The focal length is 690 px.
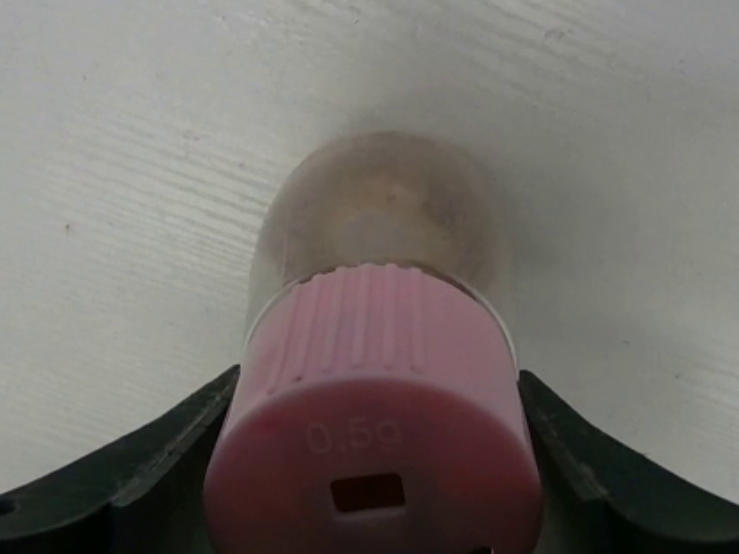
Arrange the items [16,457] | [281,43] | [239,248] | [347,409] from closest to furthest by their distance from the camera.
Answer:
[347,409] → [281,43] → [239,248] → [16,457]

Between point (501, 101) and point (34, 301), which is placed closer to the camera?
point (501, 101)

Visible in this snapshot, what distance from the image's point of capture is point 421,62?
0.625 feet

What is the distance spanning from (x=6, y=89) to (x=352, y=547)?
0.557ft

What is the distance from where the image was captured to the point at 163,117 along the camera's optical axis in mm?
200

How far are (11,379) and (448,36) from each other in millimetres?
175

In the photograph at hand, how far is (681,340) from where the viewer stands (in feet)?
0.69

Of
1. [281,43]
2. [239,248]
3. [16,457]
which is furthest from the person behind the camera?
[16,457]

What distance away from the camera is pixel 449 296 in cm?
11.2

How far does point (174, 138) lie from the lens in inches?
7.94

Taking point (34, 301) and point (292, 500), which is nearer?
point (292, 500)

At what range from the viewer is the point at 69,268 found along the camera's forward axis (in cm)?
21.7

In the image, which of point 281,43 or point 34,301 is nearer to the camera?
point 281,43

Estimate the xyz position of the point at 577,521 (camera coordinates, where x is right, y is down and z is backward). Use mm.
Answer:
(25, 29, -79)

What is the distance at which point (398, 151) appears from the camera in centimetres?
19.5

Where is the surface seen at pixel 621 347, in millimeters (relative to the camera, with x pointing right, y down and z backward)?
(80, 22, -213)

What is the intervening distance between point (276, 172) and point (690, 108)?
4.65 inches

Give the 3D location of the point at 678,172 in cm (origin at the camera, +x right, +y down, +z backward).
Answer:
(8.9, -3.0, -19.5)

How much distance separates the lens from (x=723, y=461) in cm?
22.4

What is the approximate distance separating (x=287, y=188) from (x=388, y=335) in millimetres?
110

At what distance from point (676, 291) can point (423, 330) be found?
13.7 centimetres

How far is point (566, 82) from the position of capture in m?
0.19

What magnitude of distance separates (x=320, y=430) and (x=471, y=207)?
0.12 meters
